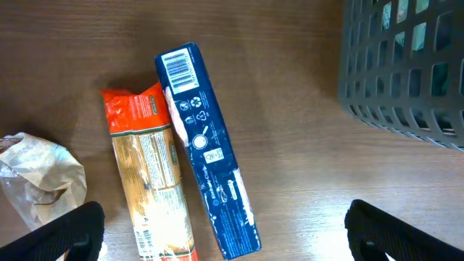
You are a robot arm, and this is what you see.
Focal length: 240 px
the blue box at x=181, y=68 lateral position vs fingertips (centimeters):
left: 6
side offset from the gripper to the crinkled pale packet at x=42, y=175 (centimeters):
left: 25
jaw tips to the blue box at x=181, y=68 forward along the approach axis (centimeters):
20
Image-frame vertical shift to point the jaws at the blue box at x=181, y=68:
up
the crinkled pale packet at x=42, y=175 camera distance (centimeters):
31
